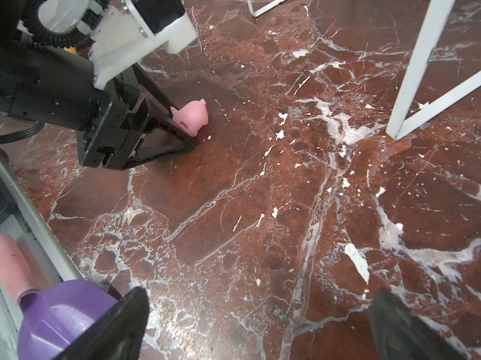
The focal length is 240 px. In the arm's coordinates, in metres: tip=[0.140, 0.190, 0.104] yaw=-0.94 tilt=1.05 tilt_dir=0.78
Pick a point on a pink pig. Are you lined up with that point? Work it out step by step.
Pink pig: at (190, 116)
Where the gripper would land if it went straight down: (287, 309)
Offset right in the image ≈ -0.094 m
Offset up in the image ≈ 0.179 m
Image right, in the arm's axes = (cos(yaw), sin(yaw)) = (cos(-0.94), sin(-0.94)) = (0.590, -0.808)
Image up, in the arm's axes = (-sin(yaw), cos(yaw)) = (0.808, 0.590)
Move = offset right · image right + offset up · image up = -0.094 · (0.590, -0.808) + 0.179 · (0.808, 0.590) = (0.089, 0.182) m
Goal = tip + move = (0.140, 0.190) + (0.089, 0.182) = (0.229, 0.372) m
Distance to move = √(0.089² + 0.182²) = 0.203 m
Lined up (within 0.02 m)? 0.203 ≥ 0.02, so no
